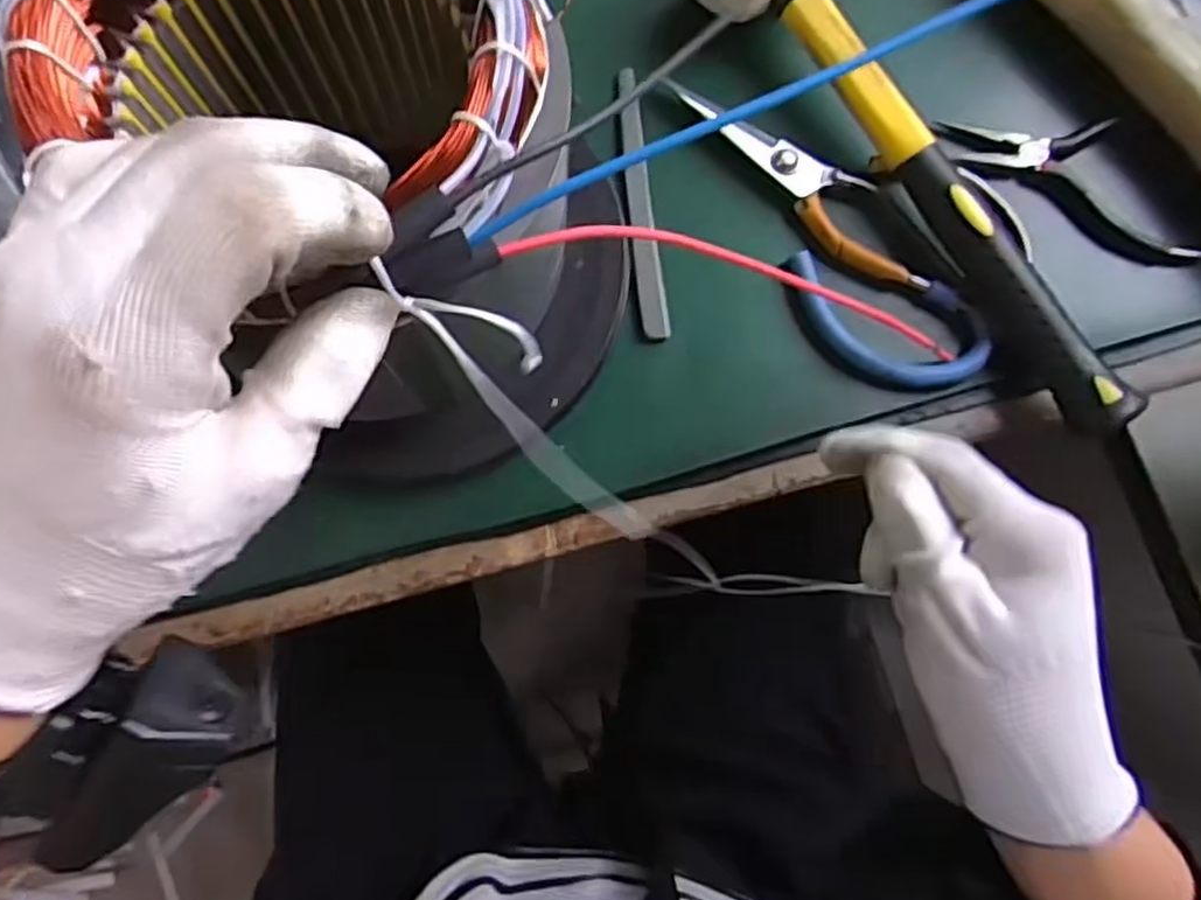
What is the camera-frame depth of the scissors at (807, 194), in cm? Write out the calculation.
Opposite edges: (673, 82), (919, 392)
True span across the line of sight ~ 17.8 cm
Span in the image = sqrt((919 - 673)**2 + (392 - 82)**2) = 396 px
Focal length ~ 810 px
Distance from the camera = focal length * true span / span in the image = 810 * 17.8 / 396 = 36.4 cm
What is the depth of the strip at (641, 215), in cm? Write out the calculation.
Opposite edges: (621, 70), (656, 343)
True span across the line of sight ~ 12.7 cm
Span in the image = sqrt((656 - 621)**2 + (343 - 70)**2) = 275 px
Distance from the camera = focal length * true span / span in the image = 810 * 12.7 / 275 = 37.4 cm
